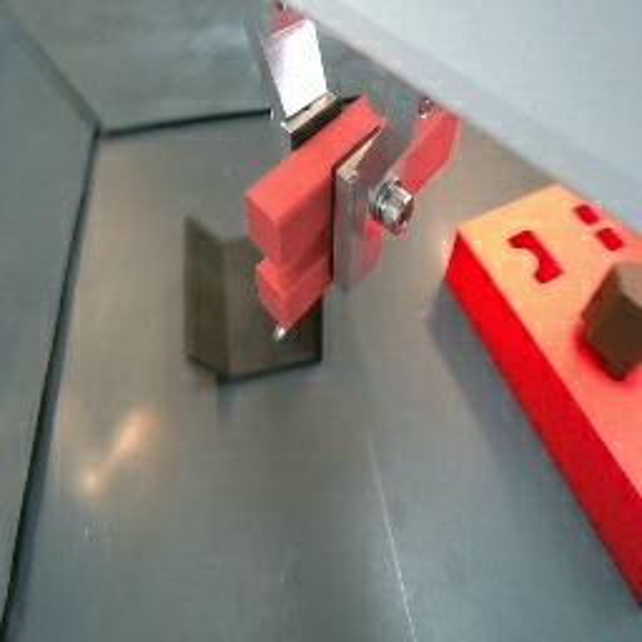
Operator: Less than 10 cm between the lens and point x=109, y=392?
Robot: nope
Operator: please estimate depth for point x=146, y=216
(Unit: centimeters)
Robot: 41.4
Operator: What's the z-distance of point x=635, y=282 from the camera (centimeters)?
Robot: 23.7
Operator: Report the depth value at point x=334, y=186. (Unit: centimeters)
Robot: 13.0
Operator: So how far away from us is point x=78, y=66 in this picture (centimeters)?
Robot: 46.6
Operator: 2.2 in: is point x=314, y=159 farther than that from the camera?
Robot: yep
